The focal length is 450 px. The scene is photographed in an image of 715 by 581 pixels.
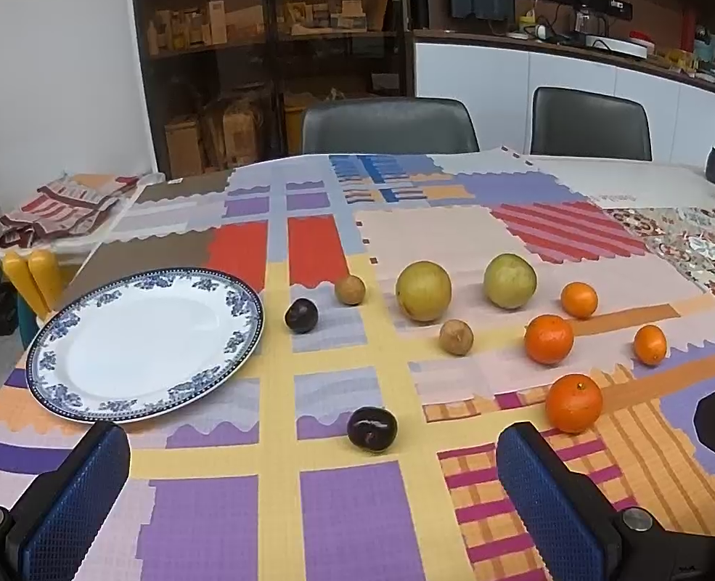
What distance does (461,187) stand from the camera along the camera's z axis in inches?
26.87

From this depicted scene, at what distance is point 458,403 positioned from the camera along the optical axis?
302 millimetres

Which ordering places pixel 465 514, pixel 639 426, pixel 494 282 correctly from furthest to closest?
pixel 494 282
pixel 639 426
pixel 465 514

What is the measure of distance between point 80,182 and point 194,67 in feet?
2.076

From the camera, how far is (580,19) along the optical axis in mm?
1459

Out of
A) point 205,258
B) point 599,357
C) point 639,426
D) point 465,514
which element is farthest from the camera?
point 205,258

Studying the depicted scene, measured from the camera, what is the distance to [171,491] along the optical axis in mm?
235

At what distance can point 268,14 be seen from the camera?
1.141 metres

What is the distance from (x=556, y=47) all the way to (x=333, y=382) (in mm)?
1428

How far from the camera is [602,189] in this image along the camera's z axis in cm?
70.3

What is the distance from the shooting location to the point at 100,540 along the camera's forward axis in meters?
0.199

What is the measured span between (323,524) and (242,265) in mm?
314

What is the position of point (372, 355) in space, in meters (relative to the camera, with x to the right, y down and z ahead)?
(0.012, 0.051, 0.347)

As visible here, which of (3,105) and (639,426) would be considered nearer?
(639,426)

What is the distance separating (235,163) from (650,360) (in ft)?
4.672

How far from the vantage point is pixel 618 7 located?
1.483m

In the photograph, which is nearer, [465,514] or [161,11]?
[465,514]

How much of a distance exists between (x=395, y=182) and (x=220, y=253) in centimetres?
32.4

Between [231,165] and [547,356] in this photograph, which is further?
[231,165]

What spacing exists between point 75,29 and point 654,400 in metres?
1.944

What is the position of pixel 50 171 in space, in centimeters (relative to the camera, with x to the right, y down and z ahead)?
(-127.3, -51.5, 150.4)

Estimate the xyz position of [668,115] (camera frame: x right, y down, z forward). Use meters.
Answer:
(1.282, -0.702, 1.387)

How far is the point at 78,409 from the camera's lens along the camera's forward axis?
268 millimetres
